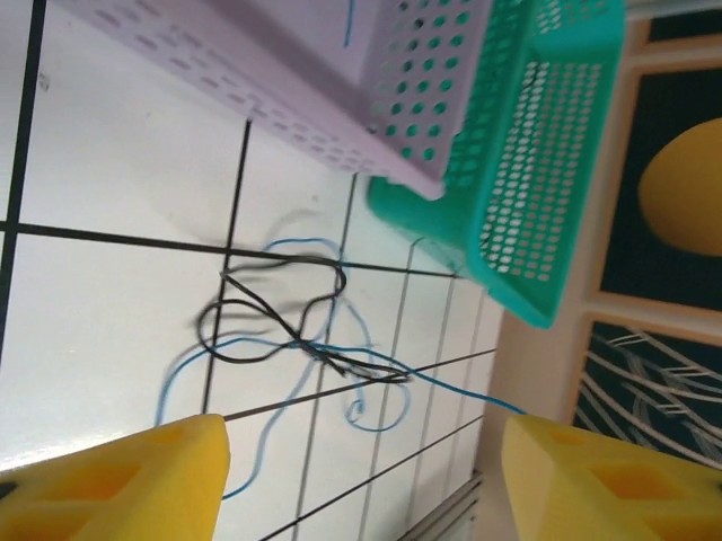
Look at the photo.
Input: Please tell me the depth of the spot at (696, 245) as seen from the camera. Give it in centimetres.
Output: 57 centimetres
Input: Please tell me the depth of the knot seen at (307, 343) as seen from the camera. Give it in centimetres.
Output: 31 centimetres
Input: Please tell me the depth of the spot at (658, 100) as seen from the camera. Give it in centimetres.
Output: 60 centimetres
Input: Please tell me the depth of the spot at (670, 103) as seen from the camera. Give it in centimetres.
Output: 59 centimetres
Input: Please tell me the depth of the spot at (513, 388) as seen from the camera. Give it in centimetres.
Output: 69 centimetres
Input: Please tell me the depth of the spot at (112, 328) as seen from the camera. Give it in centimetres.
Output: 20 centimetres
